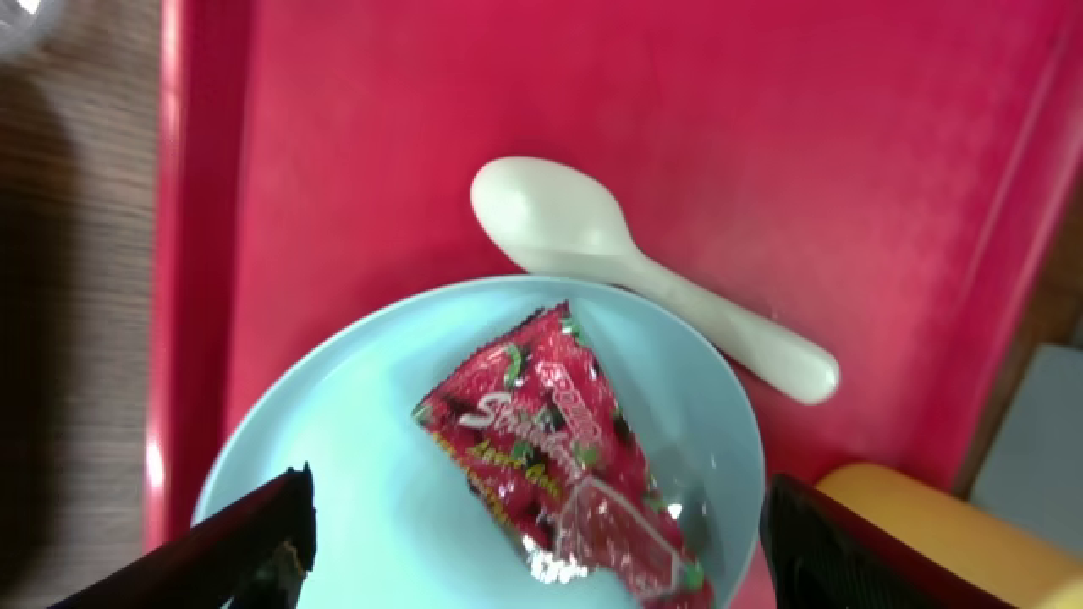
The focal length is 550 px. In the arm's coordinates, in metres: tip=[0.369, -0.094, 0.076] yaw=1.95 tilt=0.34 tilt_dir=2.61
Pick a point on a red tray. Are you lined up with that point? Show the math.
Red tray: pixel (830, 142)
Where the gripper would land: (473, 360)
Error right in the image ≈ 0.129 m
Error up in the image ≈ 0.066 m
Image right, in the arm's axes = (cos(yaw), sin(yaw)) = (cos(1.95), sin(1.95)) = (-0.370, 0.929)
Image up, in the arm's axes = (-sin(yaw), cos(yaw)) = (-0.929, -0.370)
Move = error right × image right + error up × image up = 0.129 × (-0.370, 0.929) + 0.066 × (-0.929, -0.370) = (-0.109, 0.095) m
Goal = tip + move = (0.369, -0.094) + (-0.109, 0.095) = (0.260, 0.001) m
Distance to move = √((-0.109)² + 0.095²) = 0.145 m
Lined up (within 0.02 m)? 0.145 ≥ 0.02, so no
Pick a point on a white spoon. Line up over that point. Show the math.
White spoon: pixel (547, 212)
Where the gripper would land: (473, 360)
Error right in the image ≈ 0.024 m
Error up in the image ≈ 0.043 m
Image right, in the arm's axes = (cos(yaw), sin(yaw)) = (cos(1.95), sin(1.95)) = (-0.370, 0.929)
Image up, in the arm's axes = (-sin(yaw), cos(yaw)) = (-0.929, -0.370)
Move = error right × image right + error up × image up = 0.024 × (-0.370, 0.929) + 0.043 × (-0.929, -0.370) = (-0.049, 0.006) m
Goal = tip + move = (0.369, -0.094) + (-0.049, 0.006) = (0.320, -0.088) m
Distance to move = √((-0.049)² + 0.006²) = 0.049 m
Lined up before moving (within 0.02 m)? 0.049 ≥ 0.02, so no
